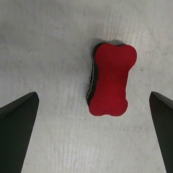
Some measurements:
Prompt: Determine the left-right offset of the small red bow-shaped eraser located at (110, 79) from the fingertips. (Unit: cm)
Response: Right by 1.5 centimetres

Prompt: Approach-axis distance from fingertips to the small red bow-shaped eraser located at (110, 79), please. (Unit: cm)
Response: 2.6 centimetres

